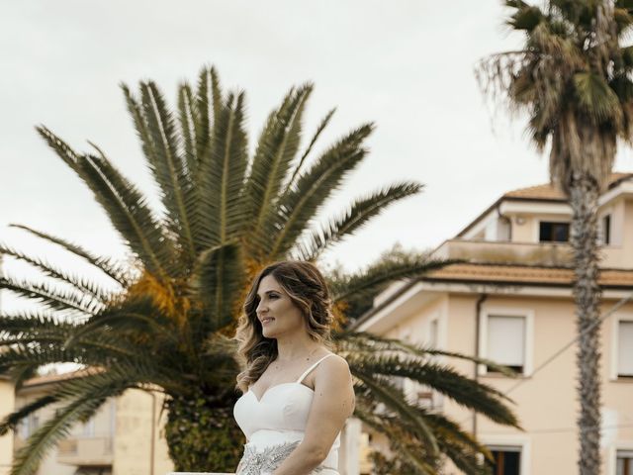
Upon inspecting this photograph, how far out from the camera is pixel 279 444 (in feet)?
15.3

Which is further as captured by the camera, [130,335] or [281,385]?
[130,335]

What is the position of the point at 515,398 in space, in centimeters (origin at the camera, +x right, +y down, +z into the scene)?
(452, 364, 3228)

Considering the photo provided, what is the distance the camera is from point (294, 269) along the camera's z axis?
15.4 ft

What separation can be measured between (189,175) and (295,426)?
1347cm

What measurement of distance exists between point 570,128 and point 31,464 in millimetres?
14292

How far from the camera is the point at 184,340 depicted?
55.9ft

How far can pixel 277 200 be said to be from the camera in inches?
691

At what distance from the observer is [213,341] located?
1570 centimetres

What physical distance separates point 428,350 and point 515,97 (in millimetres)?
10369

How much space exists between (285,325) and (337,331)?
1202 cm

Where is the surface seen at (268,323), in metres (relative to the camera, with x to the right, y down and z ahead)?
(-0.16, 0.28, 4.73)

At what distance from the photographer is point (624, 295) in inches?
1259

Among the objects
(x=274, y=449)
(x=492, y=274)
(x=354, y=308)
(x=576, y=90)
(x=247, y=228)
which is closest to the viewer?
(x=274, y=449)

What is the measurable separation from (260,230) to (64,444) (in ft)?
140

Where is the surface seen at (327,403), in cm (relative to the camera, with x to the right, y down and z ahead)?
(4, 53, 456)

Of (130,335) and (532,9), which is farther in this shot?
(532,9)

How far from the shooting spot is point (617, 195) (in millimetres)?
34219

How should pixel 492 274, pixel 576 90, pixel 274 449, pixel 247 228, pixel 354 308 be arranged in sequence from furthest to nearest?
pixel 354 308
pixel 492 274
pixel 576 90
pixel 247 228
pixel 274 449

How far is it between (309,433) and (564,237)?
113 feet

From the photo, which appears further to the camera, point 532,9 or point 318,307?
point 532,9

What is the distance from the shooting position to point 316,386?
4.61 m

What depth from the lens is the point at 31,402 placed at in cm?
1830
